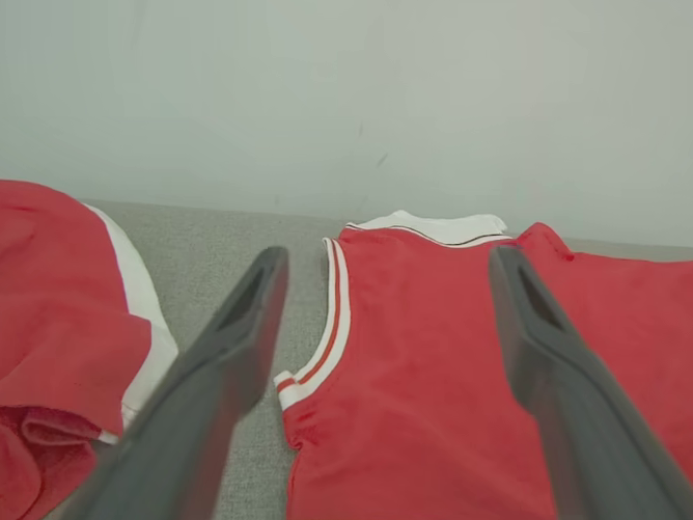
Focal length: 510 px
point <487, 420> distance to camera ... 26 cm
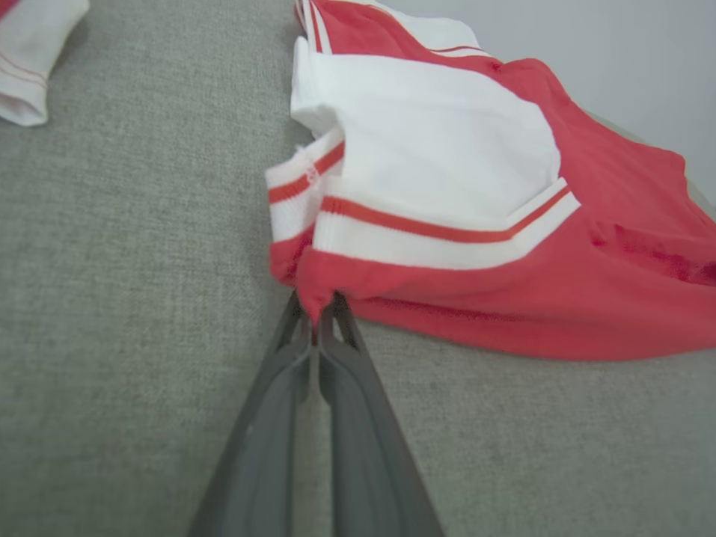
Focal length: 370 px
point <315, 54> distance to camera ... 14 cm
